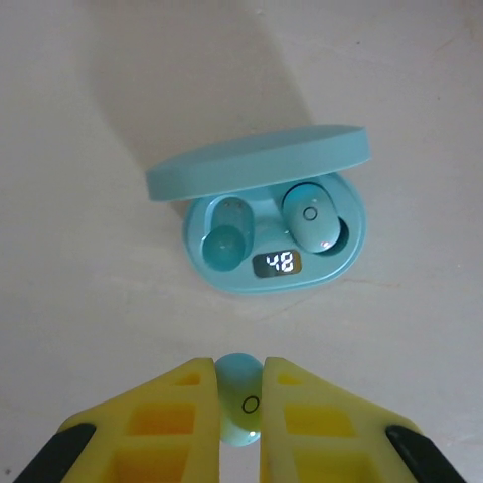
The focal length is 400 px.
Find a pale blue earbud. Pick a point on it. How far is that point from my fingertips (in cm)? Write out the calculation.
Where the fingertips would meet: at (241, 382), depth ~ 9.4 cm
Pale blue earbud: at (239, 400), depth ~ 8.4 cm
Forward = object depth - fingertip depth = 8.4 - 9.4 = -1.0 cm
Right of the fingertips ~ 0.0 cm
Down from the fingertips ~ 0.0 cm
Straight-line distance = sqrt(forward**2 + right**2 + down**2) = sqrt((-1.0)**2 + 0.0**2 + 0.0**2) = 1.0 cm
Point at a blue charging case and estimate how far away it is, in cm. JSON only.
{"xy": [217, 267], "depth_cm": 13.2}
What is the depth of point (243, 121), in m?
0.14
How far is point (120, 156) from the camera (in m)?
0.14
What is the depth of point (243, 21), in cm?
12.8
